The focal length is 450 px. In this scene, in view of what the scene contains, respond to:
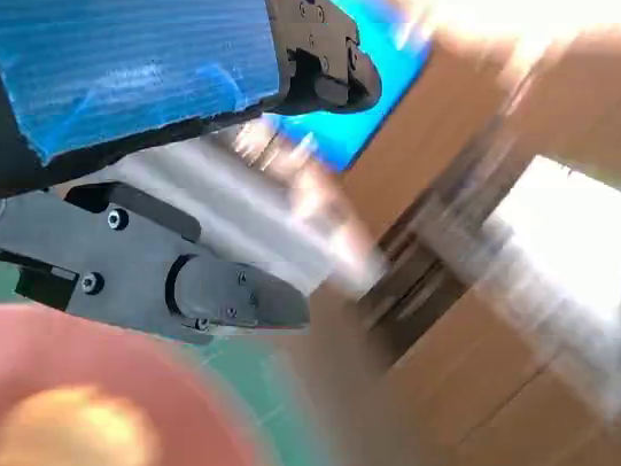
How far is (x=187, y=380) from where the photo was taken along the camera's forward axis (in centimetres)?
25.0

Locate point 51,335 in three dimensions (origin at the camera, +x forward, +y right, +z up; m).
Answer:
(0.216, -0.128, -0.051)

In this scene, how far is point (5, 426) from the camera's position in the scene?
0.211m

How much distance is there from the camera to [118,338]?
23.6 centimetres

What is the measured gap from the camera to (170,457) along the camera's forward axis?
0.245m

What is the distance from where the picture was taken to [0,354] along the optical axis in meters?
0.196

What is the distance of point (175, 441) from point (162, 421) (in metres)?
0.013

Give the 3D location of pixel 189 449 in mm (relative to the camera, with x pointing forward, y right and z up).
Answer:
(245, -67, -120)

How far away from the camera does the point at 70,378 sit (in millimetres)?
232

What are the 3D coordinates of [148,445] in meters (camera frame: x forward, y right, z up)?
(0.244, -0.089, -0.117)

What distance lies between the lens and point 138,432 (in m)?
0.242

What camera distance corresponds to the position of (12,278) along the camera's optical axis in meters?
0.356

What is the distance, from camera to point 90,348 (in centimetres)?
23.1
